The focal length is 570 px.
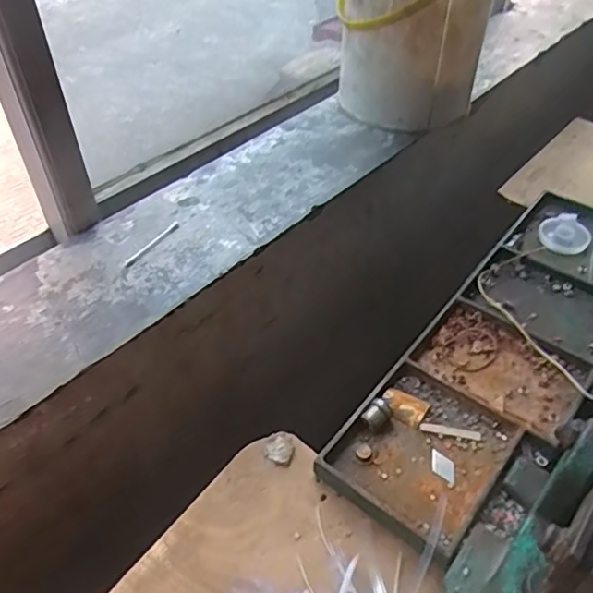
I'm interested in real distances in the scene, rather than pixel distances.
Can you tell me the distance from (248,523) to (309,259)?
0.298m

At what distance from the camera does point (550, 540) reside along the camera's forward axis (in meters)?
0.219

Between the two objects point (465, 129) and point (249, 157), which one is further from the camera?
point (465, 129)

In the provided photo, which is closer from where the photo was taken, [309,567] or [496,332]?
[309,567]

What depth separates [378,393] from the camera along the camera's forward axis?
529 millimetres

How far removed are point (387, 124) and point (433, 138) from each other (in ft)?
0.219

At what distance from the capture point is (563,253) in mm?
667

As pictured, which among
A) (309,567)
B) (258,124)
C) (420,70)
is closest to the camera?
(309,567)

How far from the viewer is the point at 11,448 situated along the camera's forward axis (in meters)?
0.446

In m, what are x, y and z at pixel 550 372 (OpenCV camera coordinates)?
(0.246, 0.073, 0.551)

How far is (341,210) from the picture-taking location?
646mm

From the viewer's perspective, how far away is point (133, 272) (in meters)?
0.543

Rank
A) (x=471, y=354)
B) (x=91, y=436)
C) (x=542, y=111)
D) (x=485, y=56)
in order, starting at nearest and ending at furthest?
(x=91, y=436) → (x=471, y=354) → (x=485, y=56) → (x=542, y=111)

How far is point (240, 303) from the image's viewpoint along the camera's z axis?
0.591 m

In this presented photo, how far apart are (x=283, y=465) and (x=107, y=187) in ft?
1.253

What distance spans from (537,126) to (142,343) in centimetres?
82.1

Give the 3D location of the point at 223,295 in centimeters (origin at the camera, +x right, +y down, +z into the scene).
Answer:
(-7.2, -0.2, 55.9)

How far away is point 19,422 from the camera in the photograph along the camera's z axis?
1.439ft

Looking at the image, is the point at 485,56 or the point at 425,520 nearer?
the point at 425,520

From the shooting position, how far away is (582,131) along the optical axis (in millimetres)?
950

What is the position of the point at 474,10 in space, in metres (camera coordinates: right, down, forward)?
(0.196, -0.316, 0.621)

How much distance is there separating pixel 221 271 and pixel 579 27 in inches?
30.25

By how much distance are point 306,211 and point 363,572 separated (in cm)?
35.0
